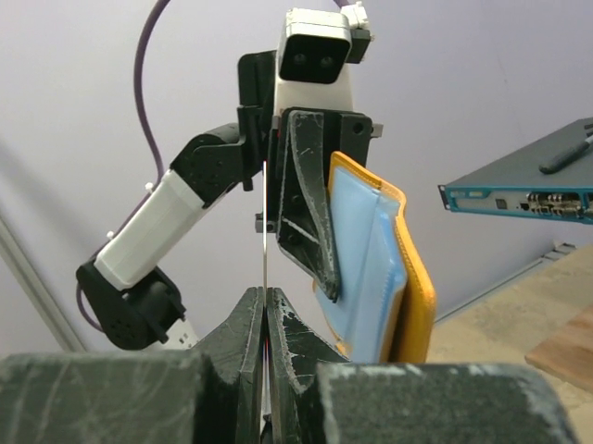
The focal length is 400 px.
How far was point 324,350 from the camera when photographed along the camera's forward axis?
85mm

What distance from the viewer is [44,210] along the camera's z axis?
2.307ft

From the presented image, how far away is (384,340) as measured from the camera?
0.17 metres

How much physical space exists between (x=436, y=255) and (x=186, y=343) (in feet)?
2.00

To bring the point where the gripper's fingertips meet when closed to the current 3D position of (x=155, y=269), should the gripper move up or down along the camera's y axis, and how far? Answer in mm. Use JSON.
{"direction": "down", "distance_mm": 34}

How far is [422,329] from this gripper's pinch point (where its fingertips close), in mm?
58

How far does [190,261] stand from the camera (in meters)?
0.78

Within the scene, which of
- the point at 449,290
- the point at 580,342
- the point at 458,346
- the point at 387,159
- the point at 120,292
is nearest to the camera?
the point at 120,292

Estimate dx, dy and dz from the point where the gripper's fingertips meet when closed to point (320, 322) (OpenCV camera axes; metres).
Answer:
(0.061, 0.188, 0.721)

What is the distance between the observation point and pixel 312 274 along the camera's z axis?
0.26 metres

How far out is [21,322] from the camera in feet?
2.82

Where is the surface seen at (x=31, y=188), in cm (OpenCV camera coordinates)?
(-47.9, -6.1, 69.2)

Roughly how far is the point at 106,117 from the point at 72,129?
0.207 ft

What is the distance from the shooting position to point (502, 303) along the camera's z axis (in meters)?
0.83

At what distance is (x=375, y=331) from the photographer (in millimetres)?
178

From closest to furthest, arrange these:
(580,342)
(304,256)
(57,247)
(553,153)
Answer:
(304,256) → (553,153) → (580,342) → (57,247)

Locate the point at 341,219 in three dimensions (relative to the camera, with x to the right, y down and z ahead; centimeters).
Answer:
(2.6, -0.1, 23.8)

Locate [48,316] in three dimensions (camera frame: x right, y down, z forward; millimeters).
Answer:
(-457, 175, 707)

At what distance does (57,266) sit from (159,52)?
1.441ft

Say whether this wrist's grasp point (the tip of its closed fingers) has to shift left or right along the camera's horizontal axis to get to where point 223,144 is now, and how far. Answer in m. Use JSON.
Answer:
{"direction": "left", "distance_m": 0.056}

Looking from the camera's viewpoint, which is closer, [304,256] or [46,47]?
[304,256]

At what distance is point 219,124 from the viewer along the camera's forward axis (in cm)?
75.4

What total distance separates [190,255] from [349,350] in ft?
2.00

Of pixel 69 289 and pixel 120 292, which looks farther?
pixel 69 289

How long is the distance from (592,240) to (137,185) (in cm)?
95.1

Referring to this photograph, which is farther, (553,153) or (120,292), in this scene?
(553,153)

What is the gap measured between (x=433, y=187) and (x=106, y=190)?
0.67 metres
